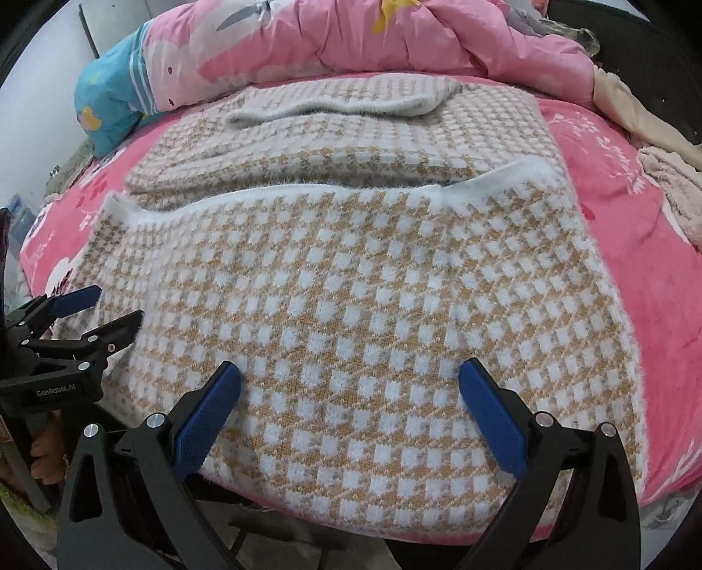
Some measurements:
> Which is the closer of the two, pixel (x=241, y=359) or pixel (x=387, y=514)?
pixel (x=387, y=514)
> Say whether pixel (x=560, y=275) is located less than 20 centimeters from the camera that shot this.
yes
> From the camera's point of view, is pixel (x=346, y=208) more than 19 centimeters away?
no
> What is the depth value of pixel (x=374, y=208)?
13.4 centimeters
